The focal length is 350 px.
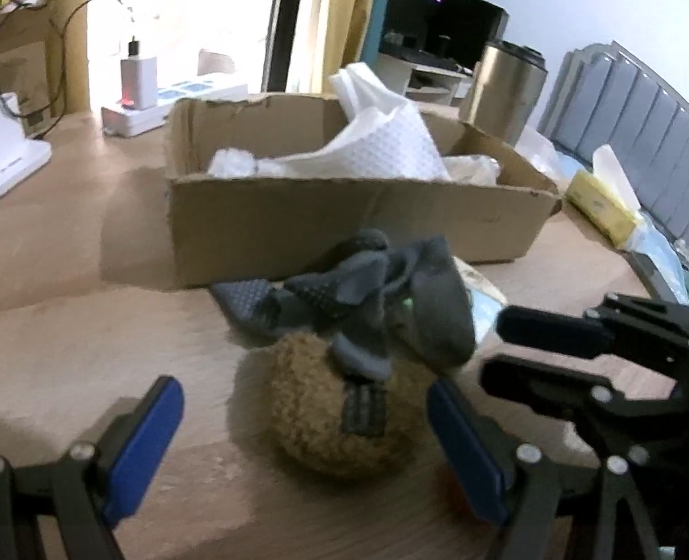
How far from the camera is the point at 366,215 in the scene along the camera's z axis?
0.537ft

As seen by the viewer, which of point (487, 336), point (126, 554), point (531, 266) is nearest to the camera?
point (126, 554)

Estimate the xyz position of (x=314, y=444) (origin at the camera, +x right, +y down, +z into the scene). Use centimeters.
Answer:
(-0.9, 5.6, 10.9)

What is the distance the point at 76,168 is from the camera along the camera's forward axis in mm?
228

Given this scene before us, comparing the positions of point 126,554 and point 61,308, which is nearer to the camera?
point 126,554

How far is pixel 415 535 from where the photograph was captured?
0.112 meters

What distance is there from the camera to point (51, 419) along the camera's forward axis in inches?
3.96

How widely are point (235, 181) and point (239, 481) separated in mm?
118

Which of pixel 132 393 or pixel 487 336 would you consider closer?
pixel 132 393

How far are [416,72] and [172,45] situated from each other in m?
1.654

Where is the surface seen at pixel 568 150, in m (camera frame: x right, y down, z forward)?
(1.401, -0.791, 1.692)

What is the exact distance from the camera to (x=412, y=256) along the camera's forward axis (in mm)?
161

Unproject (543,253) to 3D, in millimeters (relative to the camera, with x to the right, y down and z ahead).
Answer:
(189, -26, 289)

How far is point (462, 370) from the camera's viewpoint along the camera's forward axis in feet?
0.577

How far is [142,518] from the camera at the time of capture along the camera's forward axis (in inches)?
3.54

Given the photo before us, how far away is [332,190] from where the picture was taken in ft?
0.476

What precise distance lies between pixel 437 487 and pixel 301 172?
16.3 centimetres

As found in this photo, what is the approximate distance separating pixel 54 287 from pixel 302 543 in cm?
18.4

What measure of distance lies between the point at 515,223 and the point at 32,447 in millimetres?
298

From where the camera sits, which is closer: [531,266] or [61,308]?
[61,308]

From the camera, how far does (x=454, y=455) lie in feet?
0.290

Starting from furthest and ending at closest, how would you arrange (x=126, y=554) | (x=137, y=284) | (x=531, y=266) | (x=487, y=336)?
1. (x=531, y=266)
2. (x=487, y=336)
3. (x=137, y=284)
4. (x=126, y=554)

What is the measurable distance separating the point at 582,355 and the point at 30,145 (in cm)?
46.4
